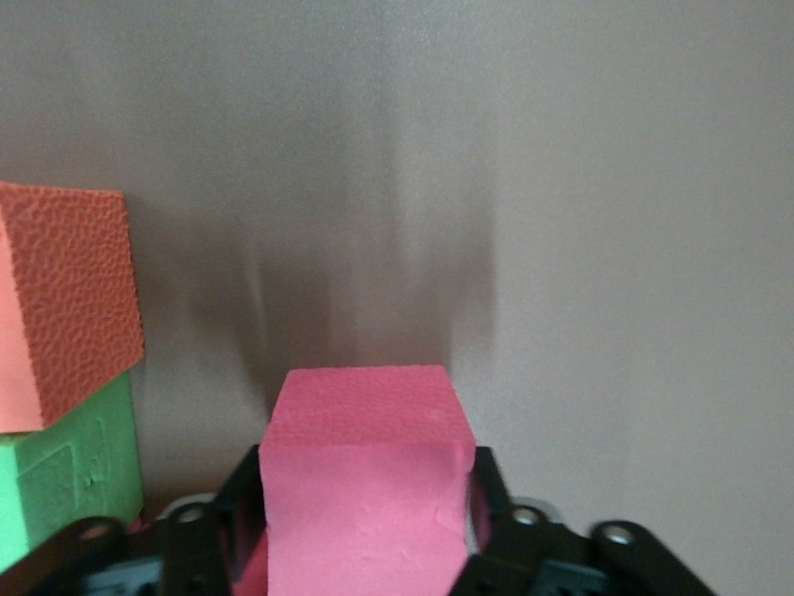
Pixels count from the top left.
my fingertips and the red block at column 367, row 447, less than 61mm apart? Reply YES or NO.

YES

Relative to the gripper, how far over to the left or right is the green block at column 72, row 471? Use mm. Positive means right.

-88

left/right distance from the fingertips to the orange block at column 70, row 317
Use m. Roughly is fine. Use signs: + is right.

-0.08

